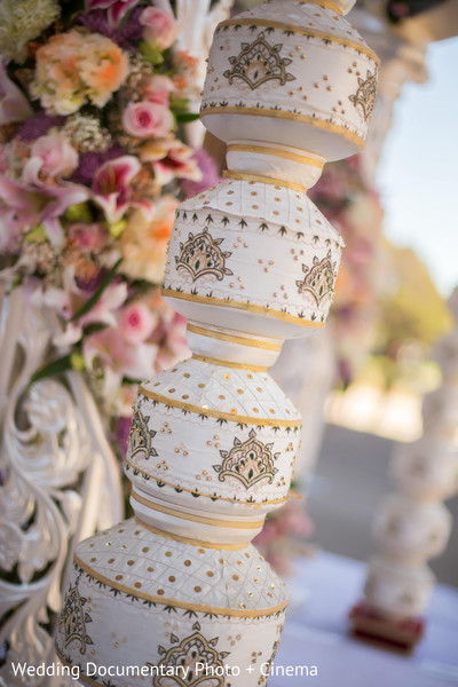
Compare the depth of the spot at pixel 61,135 and the spot at pixel 223,576. Which is farther? Answer: the spot at pixel 61,135
The pink rose at pixel 50,157 is how far from the camera? Round it. Answer: 183 centimeters
Q: distance between the spot at pixel 52,112 and the pink rose at pixel 50,157? Round it. Answer: 7 centimeters
